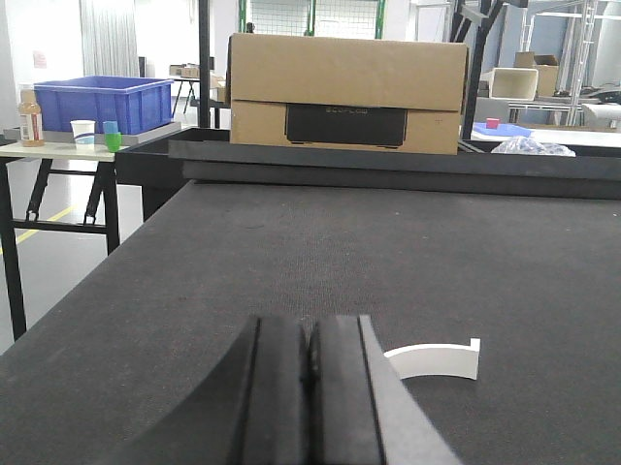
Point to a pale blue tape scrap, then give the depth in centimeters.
The camera can't see the pale blue tape scrap from here.

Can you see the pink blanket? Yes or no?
no

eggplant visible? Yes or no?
no

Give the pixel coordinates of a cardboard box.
(344,73)

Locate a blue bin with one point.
(92,102)

